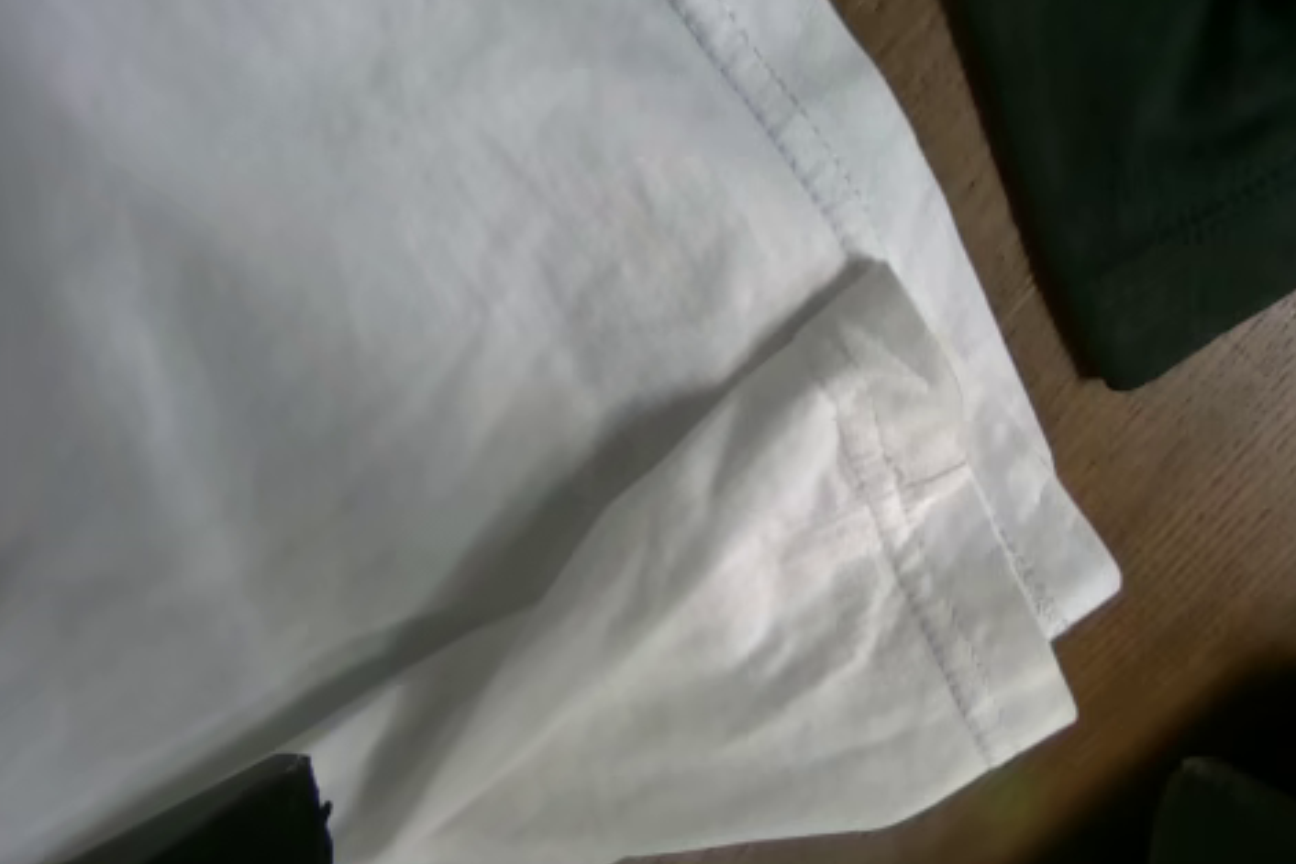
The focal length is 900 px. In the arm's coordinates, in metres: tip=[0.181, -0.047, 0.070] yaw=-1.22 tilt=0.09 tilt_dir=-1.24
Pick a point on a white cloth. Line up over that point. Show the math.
White cloth: at (458, 458)
Going straight down, the gripper lands at: (706, 494)
Error right in the image ≈ -0.045 m
Error up in the image ≈ 0.006 m
Image right, in the arm's axes = (cos(yaw), sin(yaw)) = (cos(-1.22), sin(-1.22)) = (0.344, -0.939)
Image up, in the arm's axes = (-sin(yaw), cos(yaw)) = (0.939, 0.344)
Move = error right · image right + error up · image up = -0.045 · (0.344, -0.939) + 0.006 · (0.939, 0.344) = (-0.010, 0.044) m
New position = tip + move = (0.181, -0.047) + (-0.010, 0.044) = (0.171, -0.003) m
Distance to move = √((-0.010)² + 0.044²) = 0.045 m
Already lined up (within 0.02 m)? 0.045 ≥ 0.02, so no
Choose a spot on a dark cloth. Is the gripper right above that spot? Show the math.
Dark cloth: at (1234, 119)
Going straight down, the gripper lands at: (706, 494)
Error right in the image ≈ 0.088 m
Error up in the image ≈ 0.064 m
Image right, in the arm's axes = (cos(yaw), sin(yaw)) = (cos(-1.22), sin(-1.22)) = (0.344, -0.939)
Image up, in the arm's axes = (-sin(yaw), cos(yaw)) = (0.939, 0.344)
Move = error right · image right + error up · image up = 0.088 · (0.344, -0.939) + 0.064 · (0.939, 0.344) = (0.090, -0.061) m
New position = tip + move = (0.181, -0.047) + (0.090, -0.061) = (0.271, -0.108) m
Distance to move = √(0.090² + (-0.061)²) = 0.109 m
Lined up (within 0.02 m)? 0.109 ≥ 0.02, so no
